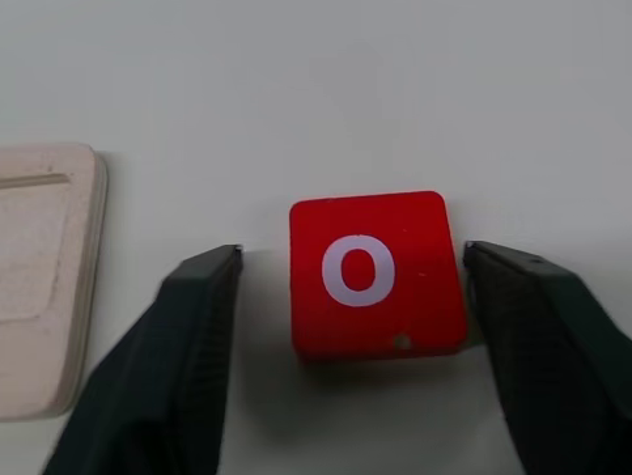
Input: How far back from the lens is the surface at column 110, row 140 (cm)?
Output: 11.8 cm
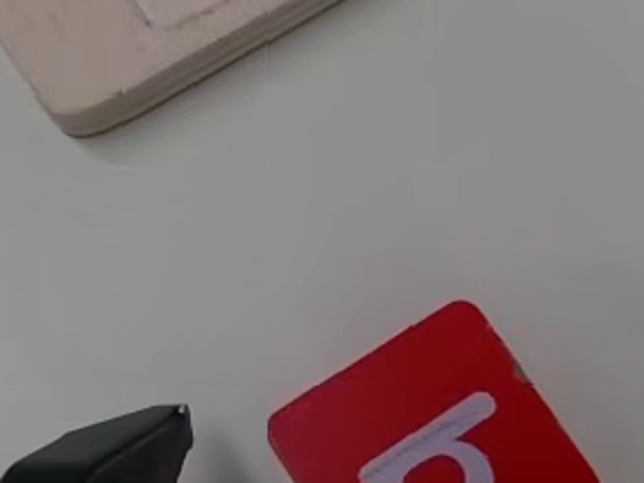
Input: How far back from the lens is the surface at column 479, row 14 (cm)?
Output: 13.1 cm
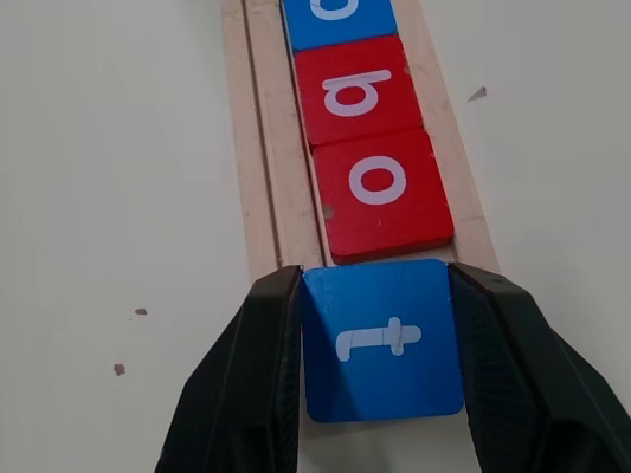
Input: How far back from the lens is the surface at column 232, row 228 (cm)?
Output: 12.4 cm
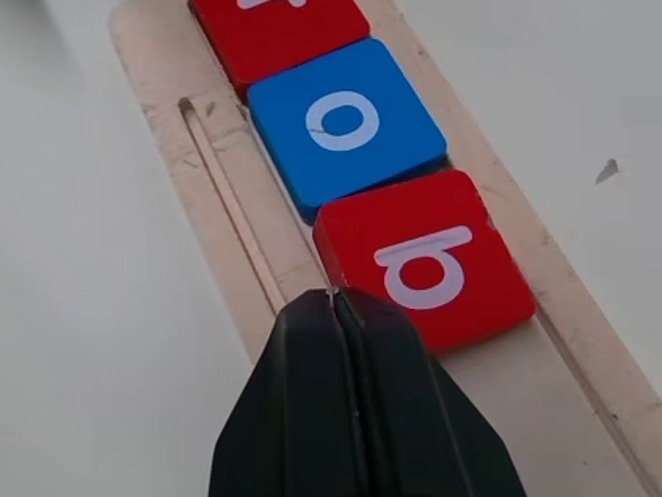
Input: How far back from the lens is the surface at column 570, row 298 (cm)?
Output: 11.4 cm
